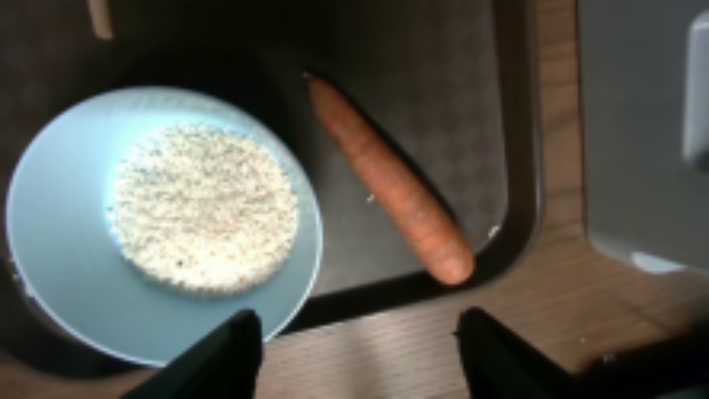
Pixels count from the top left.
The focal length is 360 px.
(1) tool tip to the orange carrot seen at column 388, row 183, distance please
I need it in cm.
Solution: 9.1 centimetres
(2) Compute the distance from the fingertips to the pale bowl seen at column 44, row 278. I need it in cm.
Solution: 13.5 centimetres
